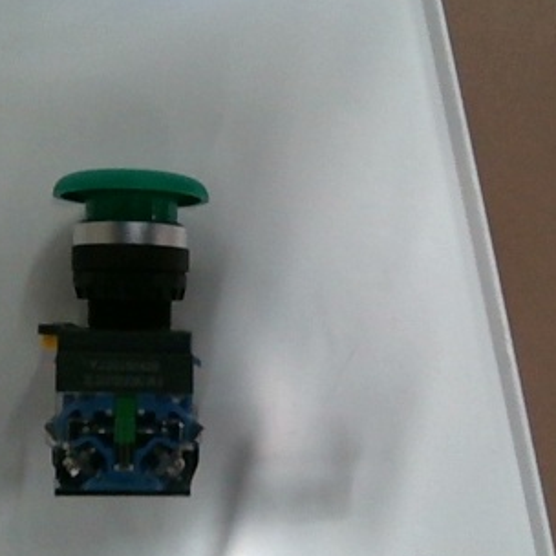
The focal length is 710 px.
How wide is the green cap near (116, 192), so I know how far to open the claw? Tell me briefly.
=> The real-world width of the green cap near (116, 192) is close to 13 millimeters.
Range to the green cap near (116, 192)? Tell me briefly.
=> The distance from the camera to the green cap near (116, 192) is 171 millimeters.
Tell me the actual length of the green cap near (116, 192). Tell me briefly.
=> End to end, the green cap near (116, 192) spans about 37 millimeters.
